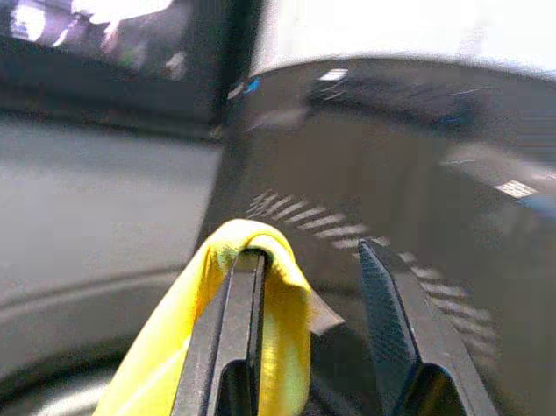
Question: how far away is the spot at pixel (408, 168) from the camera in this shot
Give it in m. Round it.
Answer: 0.28

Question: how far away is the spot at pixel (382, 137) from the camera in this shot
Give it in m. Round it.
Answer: 0.30

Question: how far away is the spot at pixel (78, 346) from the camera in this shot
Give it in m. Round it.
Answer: 0.39

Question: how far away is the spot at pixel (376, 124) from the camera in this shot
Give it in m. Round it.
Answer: 0.31

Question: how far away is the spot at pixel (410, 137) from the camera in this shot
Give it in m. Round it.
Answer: 0.29

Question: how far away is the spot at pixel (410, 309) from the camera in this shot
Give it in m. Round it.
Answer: 0.08

